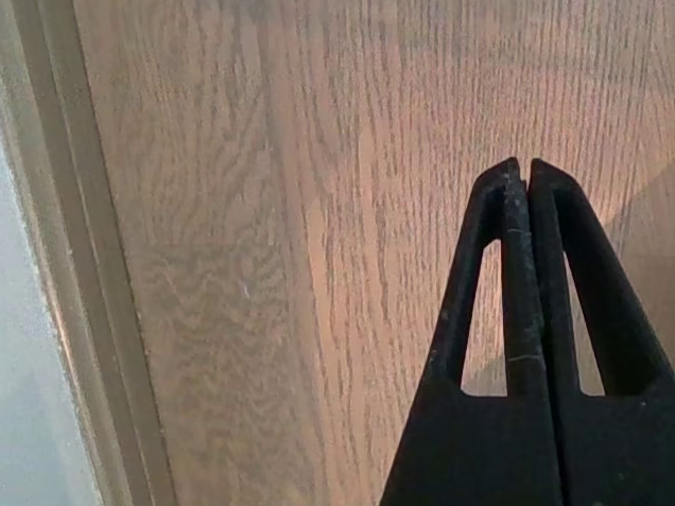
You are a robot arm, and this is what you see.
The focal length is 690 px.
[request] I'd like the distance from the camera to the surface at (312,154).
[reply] 48.7 centimeters.
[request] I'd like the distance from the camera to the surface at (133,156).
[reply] 50.6 centimeters.
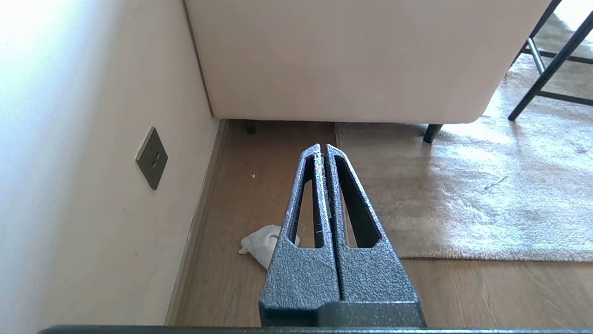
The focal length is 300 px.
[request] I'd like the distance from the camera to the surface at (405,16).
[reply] 70.0 centimeters.
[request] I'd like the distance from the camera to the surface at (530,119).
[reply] 119.2 centimeters.
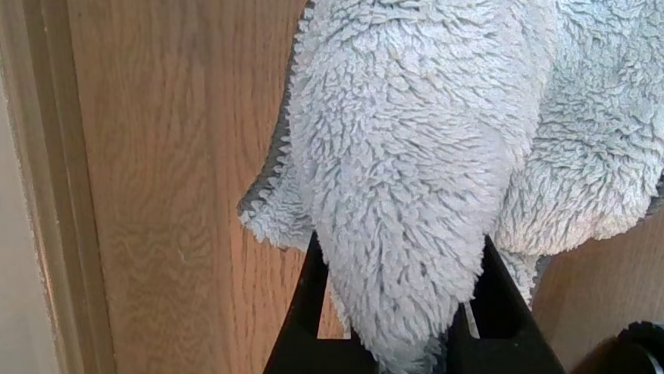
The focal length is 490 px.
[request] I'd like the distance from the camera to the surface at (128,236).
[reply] 51.0 centimeters.
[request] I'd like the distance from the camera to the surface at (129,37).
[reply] 44.1 centimeters.
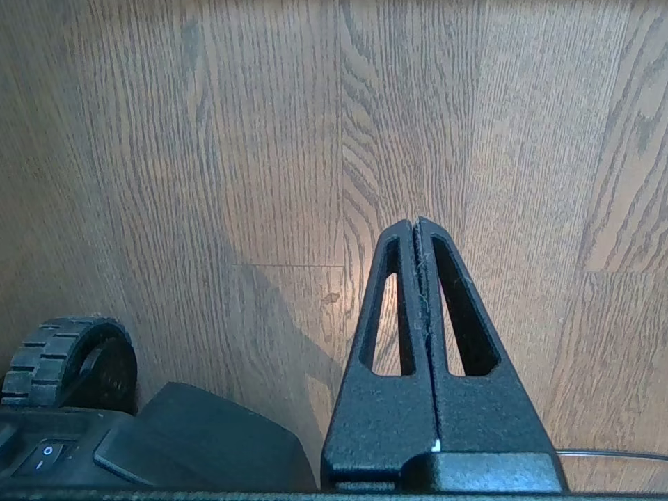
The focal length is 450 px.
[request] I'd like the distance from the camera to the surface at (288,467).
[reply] 50.9 centimeters.
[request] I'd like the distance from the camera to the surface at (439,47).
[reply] 39.3 centimeters.
